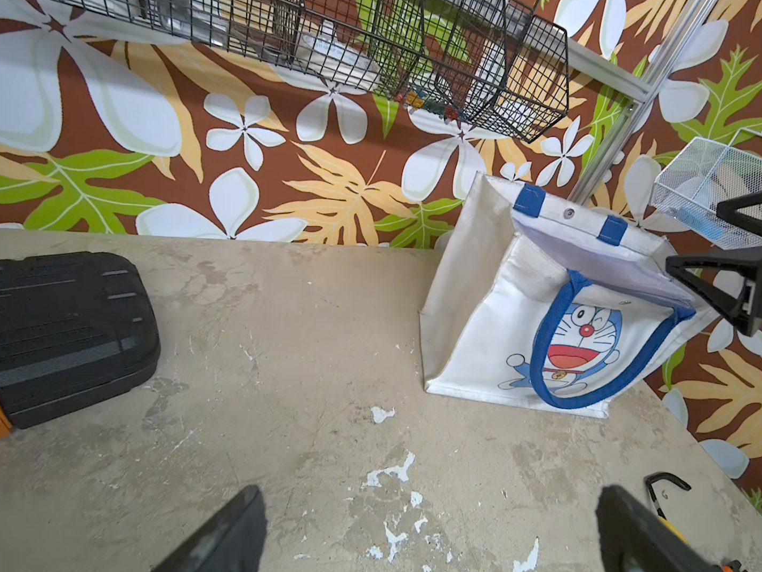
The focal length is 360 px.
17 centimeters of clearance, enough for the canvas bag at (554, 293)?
no
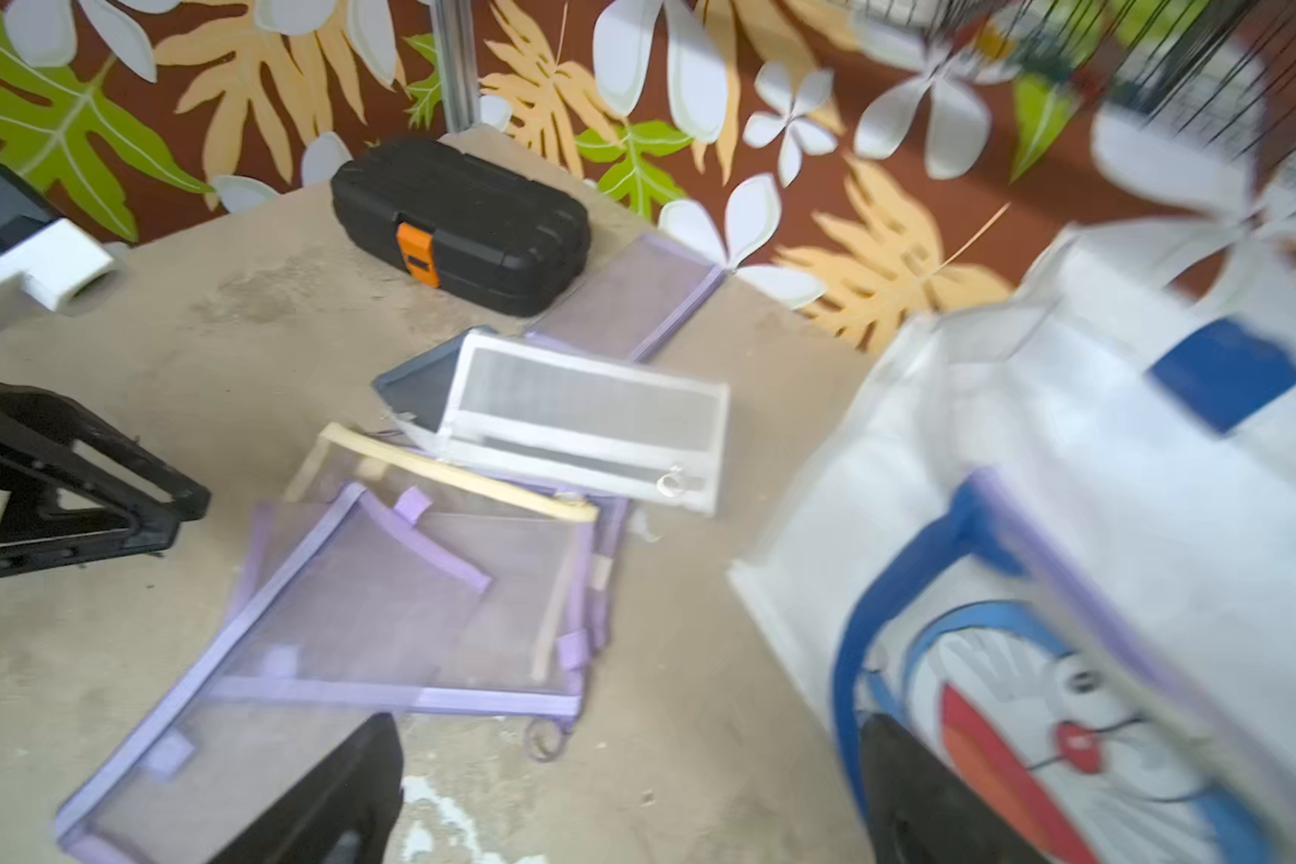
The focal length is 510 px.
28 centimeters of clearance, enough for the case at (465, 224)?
yes
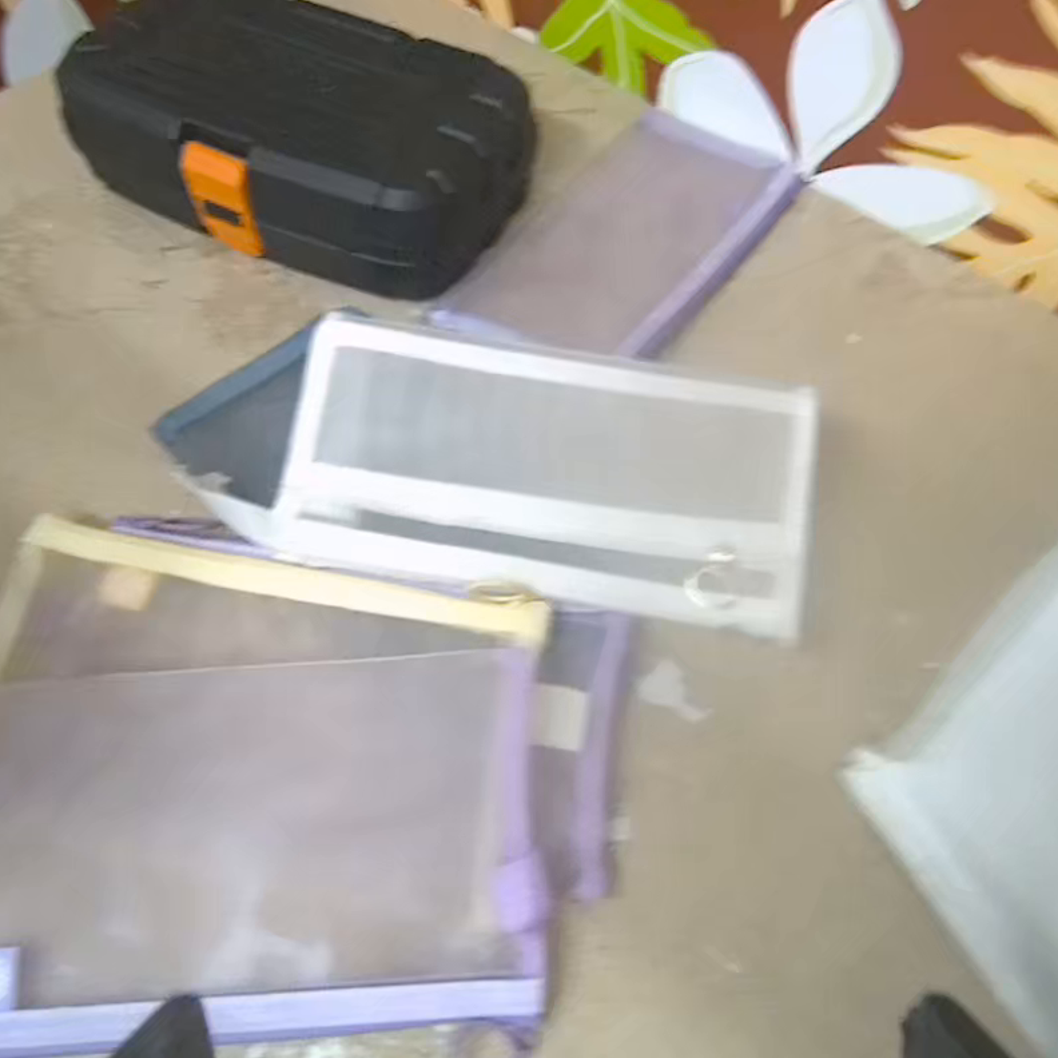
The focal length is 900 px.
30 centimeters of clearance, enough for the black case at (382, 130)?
yes
